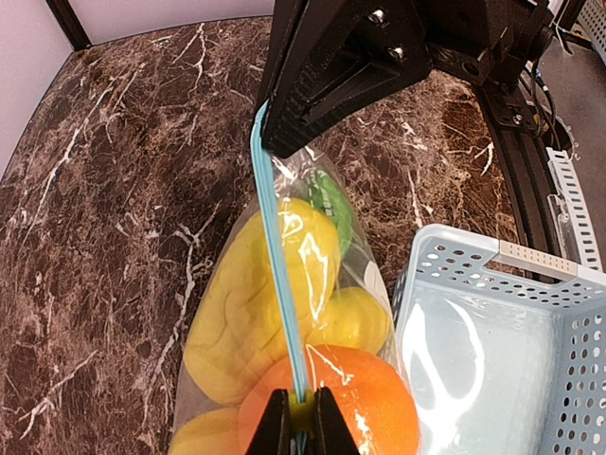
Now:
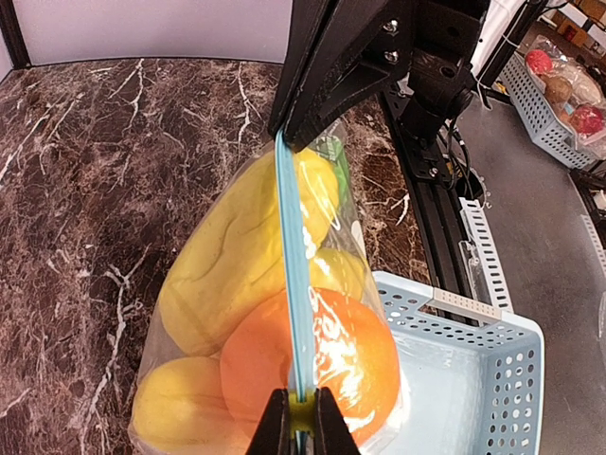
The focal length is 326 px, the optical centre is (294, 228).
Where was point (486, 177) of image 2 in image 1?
[573, 126]
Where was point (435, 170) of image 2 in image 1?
[519, 117]
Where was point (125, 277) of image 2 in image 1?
[195, 235]
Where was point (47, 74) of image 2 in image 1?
[108, 50]
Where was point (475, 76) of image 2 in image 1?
[553, 16]
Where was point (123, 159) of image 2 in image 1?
[190, 120]
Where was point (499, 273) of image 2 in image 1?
[589, 232]
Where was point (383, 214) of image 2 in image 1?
[466, 164]
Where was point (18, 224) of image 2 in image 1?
[87, 192]
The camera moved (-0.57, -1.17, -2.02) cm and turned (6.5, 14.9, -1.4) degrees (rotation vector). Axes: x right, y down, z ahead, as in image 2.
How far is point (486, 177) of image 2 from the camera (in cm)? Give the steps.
In image 1: (573, 126)
Lens distortion: too large to triangulate
Estimated depth ≈ 46.6 cm
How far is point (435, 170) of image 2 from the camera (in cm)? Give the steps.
In image 1: (519, 117)
Lens distortion: too large to triangulate
Estimated depth ≈ 42.7 cm
